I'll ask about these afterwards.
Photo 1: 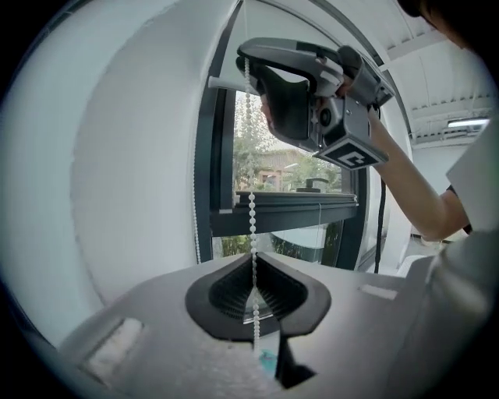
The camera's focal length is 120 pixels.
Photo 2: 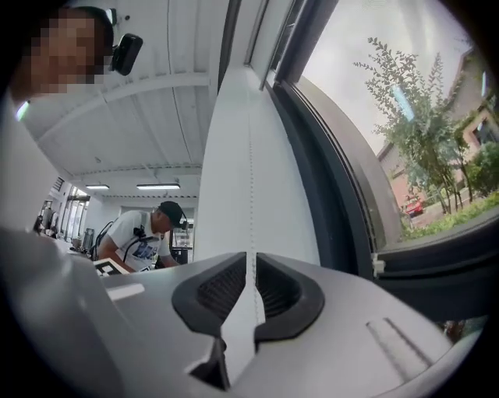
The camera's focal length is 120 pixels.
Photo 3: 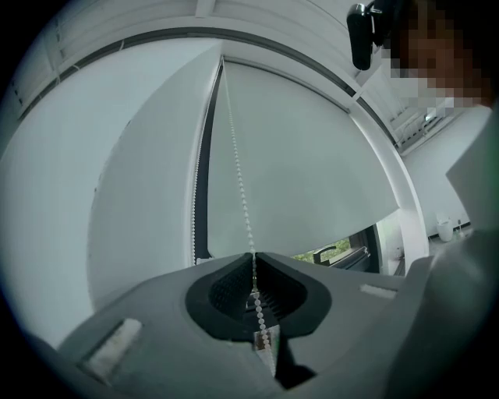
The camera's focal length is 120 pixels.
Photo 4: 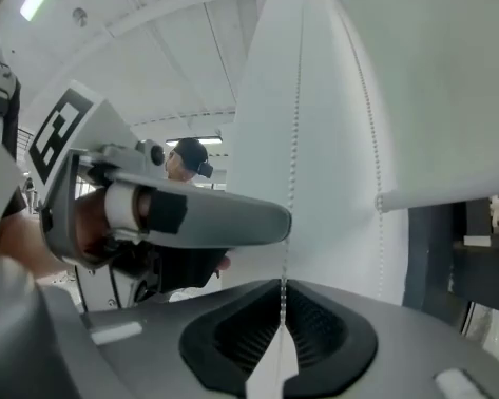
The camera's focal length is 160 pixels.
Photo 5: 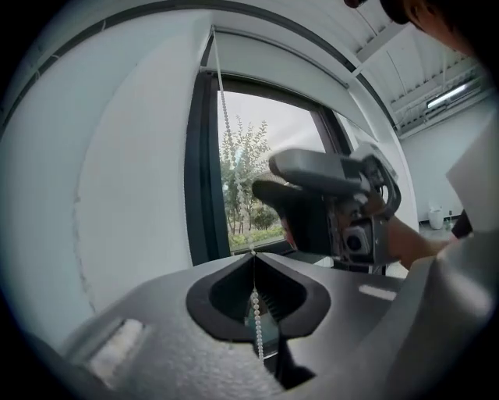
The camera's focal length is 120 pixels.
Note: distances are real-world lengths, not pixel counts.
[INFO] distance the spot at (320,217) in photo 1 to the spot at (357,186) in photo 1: 0.323 m
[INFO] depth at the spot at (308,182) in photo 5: 0.081 m
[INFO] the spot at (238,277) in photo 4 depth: 0.162 m
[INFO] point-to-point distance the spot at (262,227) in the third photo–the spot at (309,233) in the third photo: 0.111 m
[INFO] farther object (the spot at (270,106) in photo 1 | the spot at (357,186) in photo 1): the spot at (357,186) in photo 1
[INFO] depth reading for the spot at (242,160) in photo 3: 0.271 m
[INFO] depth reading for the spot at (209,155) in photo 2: 0.244 m
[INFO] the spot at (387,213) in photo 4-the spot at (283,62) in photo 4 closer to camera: the spot at (387,213) in photo 4
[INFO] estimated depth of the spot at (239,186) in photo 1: 0.317 m
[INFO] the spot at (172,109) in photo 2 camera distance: 1.356 m
